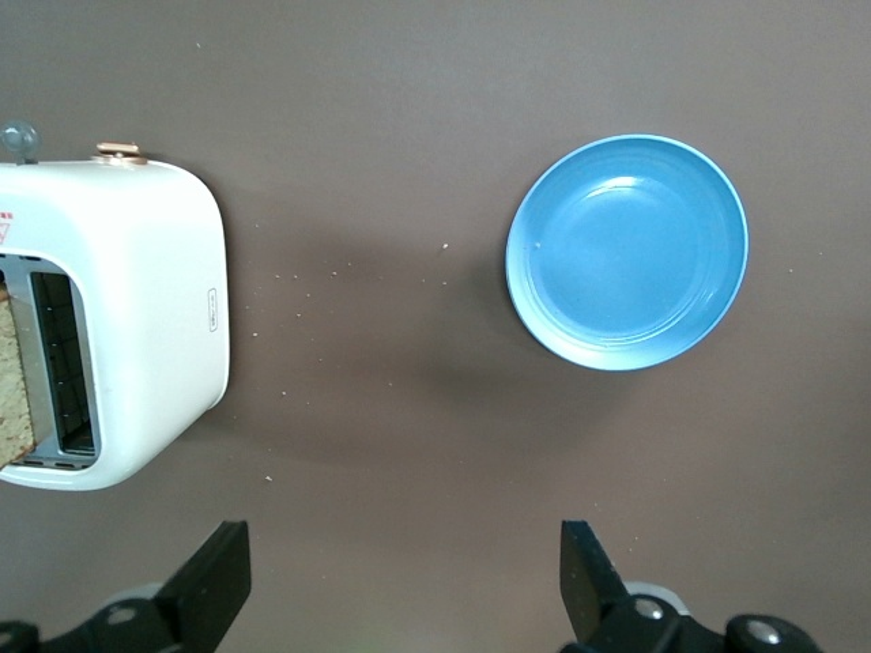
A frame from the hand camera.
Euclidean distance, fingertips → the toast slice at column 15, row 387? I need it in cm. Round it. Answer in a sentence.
The Euclidean distance from the gripper fingertips to the toast slice at column 15, row 387 is 32 cm.
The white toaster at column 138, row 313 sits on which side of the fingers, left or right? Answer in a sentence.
To line up with the white toaster at column 138, row 313, the gripper must shift left.
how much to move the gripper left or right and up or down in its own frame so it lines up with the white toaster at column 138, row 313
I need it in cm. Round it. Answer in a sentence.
To center the white toaster at column 138, row 313 on the tool axis, the gripper moves 19 cm to the left and 6 cm up.
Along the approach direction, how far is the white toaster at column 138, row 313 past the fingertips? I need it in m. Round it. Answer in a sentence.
Along the tool axis, the white toaster at column 138, row 313 sits beyond the tool tip by 0.19 m.
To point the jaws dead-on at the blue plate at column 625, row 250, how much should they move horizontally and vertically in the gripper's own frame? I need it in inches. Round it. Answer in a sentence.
To line the gripper up with the blue plate at column 625, row 250 in its own frame, it should move 7 in to the right and 4 in up.
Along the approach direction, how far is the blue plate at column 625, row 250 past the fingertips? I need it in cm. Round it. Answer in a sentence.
To be level with the blue plate at column 625, row 250, the gripper must still advance 30 cm.
